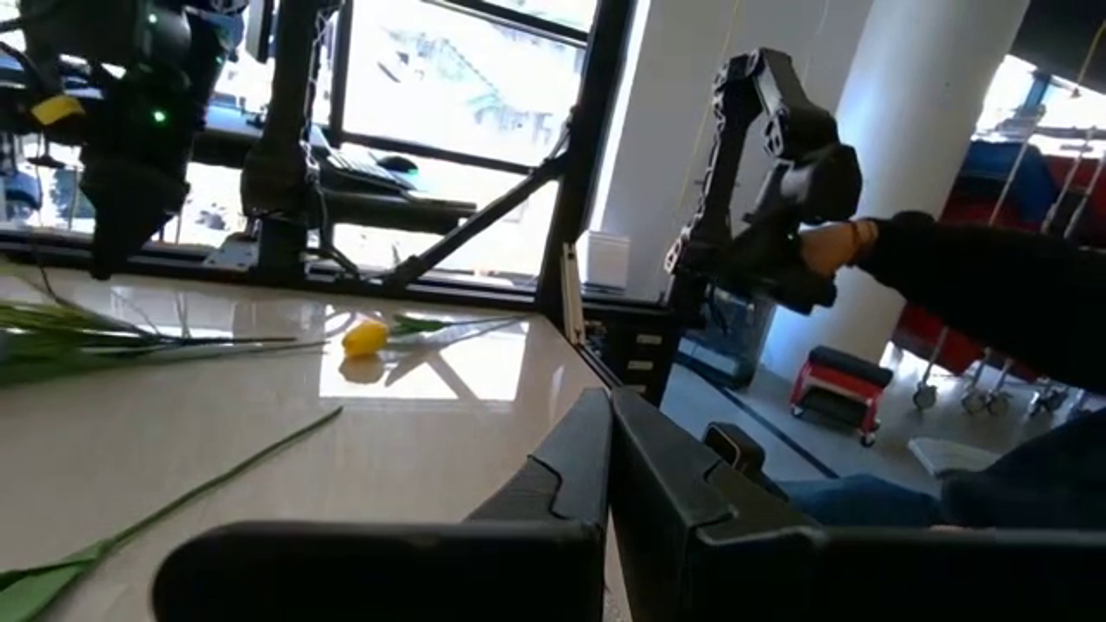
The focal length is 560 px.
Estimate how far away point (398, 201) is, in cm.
112.0
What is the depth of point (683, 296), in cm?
94.6
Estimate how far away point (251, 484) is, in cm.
36.3
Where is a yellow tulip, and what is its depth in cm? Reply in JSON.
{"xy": [363, 342], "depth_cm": 57.7}
